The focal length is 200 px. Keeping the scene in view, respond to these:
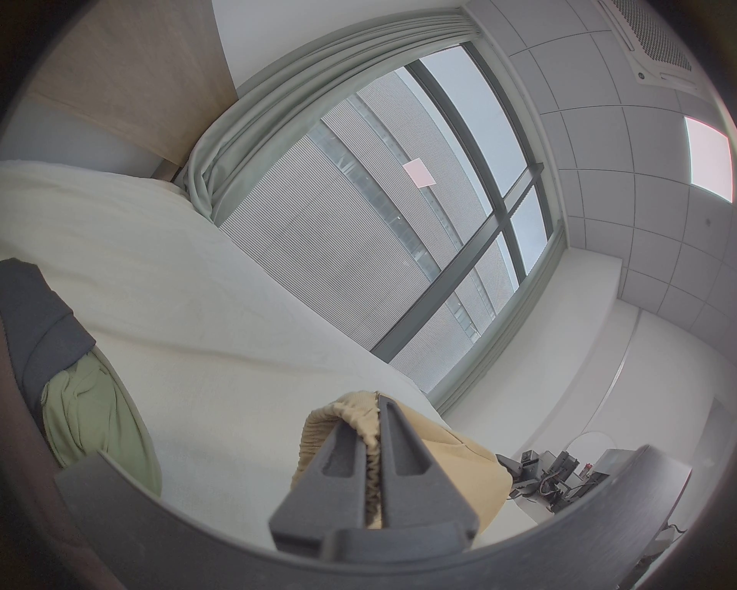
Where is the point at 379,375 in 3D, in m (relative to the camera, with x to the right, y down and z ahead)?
(0.059, 0.397, 0.949)

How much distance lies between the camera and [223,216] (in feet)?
2.485

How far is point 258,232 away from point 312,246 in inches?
11.49

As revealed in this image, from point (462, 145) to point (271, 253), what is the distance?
1.522m

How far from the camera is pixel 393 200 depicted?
1140mm

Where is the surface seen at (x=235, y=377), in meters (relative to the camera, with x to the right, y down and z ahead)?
(-0.209, 0.128, 0.264)

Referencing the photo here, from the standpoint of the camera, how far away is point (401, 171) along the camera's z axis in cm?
109.2

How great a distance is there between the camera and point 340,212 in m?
1.042

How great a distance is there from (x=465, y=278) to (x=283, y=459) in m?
1.595

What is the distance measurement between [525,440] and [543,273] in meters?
1.698

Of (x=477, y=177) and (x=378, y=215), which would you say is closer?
(x=378, y=215)

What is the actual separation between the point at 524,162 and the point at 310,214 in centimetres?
228.5

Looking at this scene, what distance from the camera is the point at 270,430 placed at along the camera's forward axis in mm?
236

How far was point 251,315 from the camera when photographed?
45.9 cm

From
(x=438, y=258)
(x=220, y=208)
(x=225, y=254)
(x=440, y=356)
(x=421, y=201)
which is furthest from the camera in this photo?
(x=440, y=356)

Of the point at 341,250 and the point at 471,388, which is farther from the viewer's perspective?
the point at 471,388

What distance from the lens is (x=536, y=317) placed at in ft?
5.817

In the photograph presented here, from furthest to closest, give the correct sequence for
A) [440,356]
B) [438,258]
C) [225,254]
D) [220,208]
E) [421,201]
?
[440,356] → [438,258] → [421,201] → [220,208] → [225,254]

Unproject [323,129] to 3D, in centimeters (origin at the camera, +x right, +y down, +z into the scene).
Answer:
(-23.5, -86.7, 84.0)

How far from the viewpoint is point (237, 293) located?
1.593 feet

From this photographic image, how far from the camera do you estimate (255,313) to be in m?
0.485

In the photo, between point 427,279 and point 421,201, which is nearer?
point 421,201

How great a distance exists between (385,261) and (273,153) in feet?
2.847
